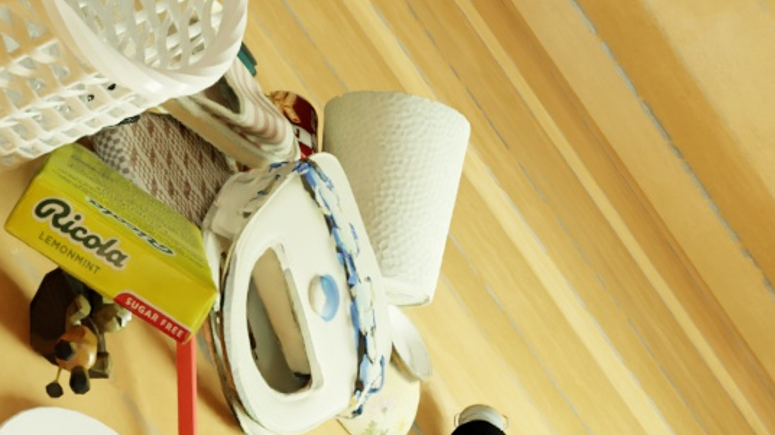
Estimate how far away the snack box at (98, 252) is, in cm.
80.7
